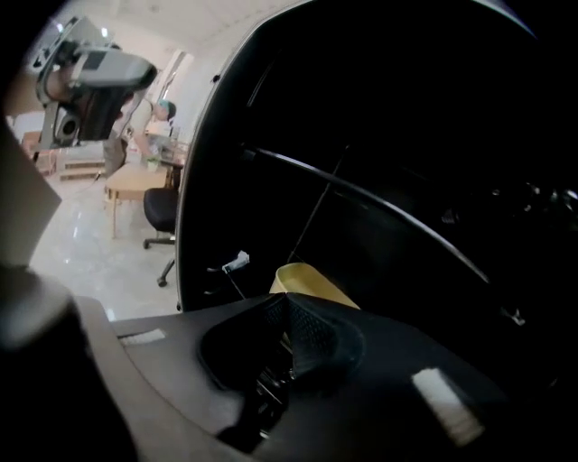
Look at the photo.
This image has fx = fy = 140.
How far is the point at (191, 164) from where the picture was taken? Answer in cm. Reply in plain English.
Along the camera's viewing axis, the point at (191, 164) is 11.6 centimetres out.
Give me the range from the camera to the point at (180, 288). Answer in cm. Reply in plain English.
The distance between the lens and the point at (180, 288) is 17.4 centimetres.
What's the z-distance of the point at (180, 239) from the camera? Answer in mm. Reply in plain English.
The depth of the point at (180, 239) is 146 millimetres.
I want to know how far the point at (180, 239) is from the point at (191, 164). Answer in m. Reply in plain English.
A string stretched from the point at (180, 239) to the point at (191, 164) would measure 0.093 metres.
